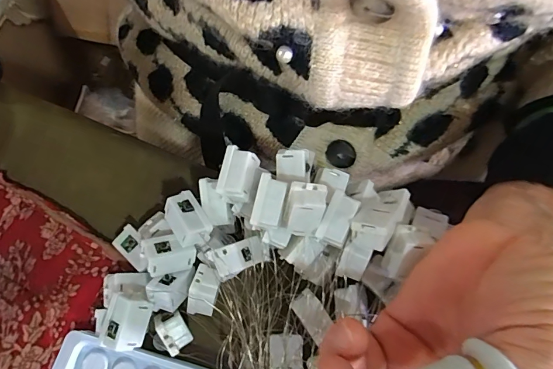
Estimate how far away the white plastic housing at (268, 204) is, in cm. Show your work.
Edges: (268, 173), (254, 229)
Physical size ≈ 2.8 cm
Size in pixels = √((268 − 254)² + (229 − 173)²) = 58 px
Focal length ≈ 380 px
Depth = focal length × physical size ÷ size in pixels = 380 × 2.8 ÷ 58 = 18.3 cm
